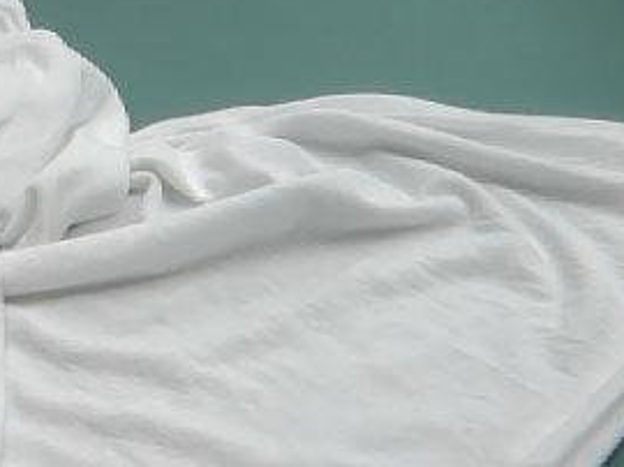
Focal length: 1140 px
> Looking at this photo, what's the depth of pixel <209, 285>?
approx. 430 millimeters
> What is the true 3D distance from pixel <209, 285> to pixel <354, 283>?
approx. 55 millimeters
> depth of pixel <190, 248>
approx. 445 millimeters
